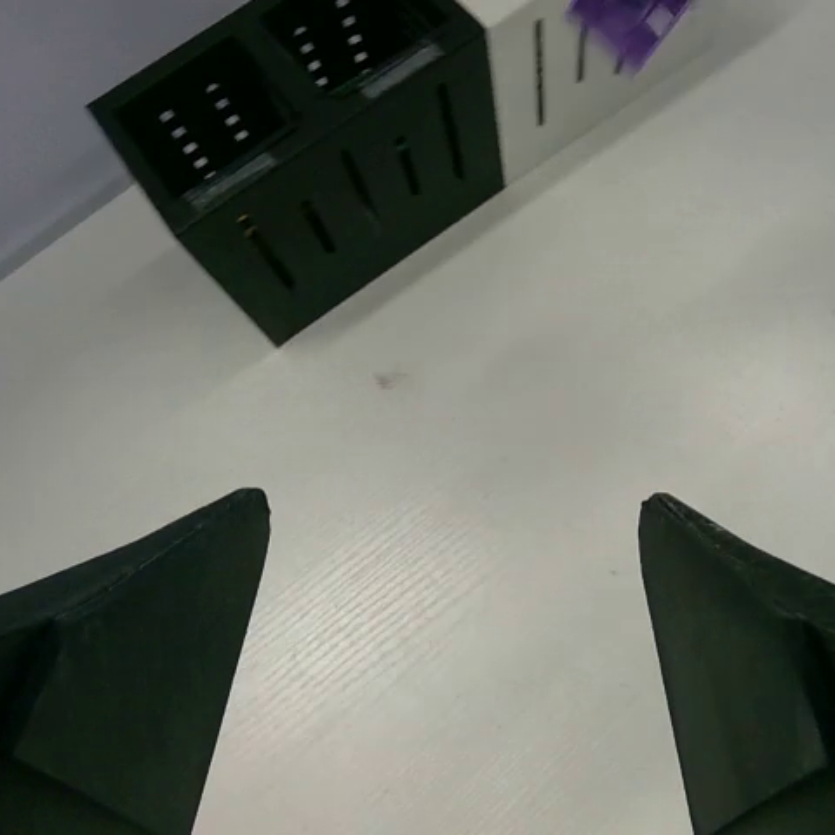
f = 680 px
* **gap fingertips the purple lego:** 6.8 in
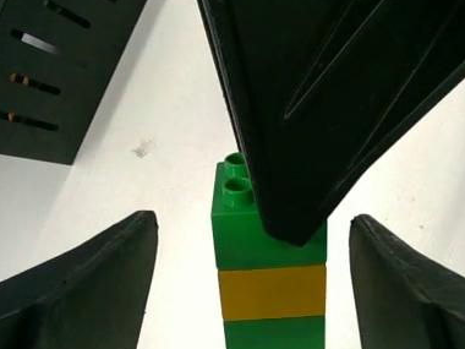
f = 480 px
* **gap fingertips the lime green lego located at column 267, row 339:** 1.4 in
